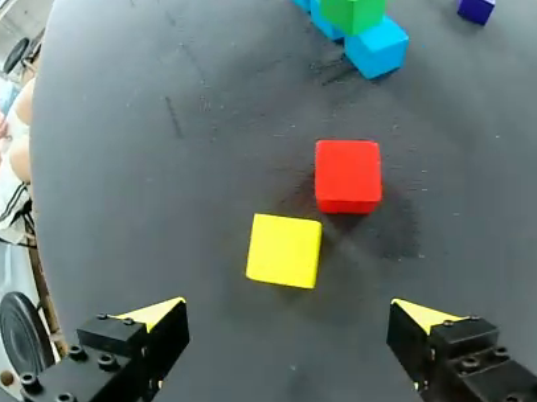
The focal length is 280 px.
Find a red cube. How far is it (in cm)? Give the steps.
Pixel: (347, 173)
Opposite edges: (315, 177), (381, 177)
Span in the image = 381 − 315 = 66 px
Physical span ≈ 3.2 cm
Depth = focal length × physical span ÷ span in the image = 280 × 3.2 ÷ 66 = 13.6 cm
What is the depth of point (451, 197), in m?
0.149
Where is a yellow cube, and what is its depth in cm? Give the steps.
Pixel: (286, 249)
Opposite edges: (248, 245), (319, 256)
Span in the image = √((319 − 248)² + (256 − 245)²) = 72 px
Physical span ≈ 3.4 cm
Depth = focal length × physical span ÷ span in the image = 280 × 3.4 ÷ 72 = 13.2 cm
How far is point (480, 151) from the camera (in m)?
0.151
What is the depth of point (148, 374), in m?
0.065
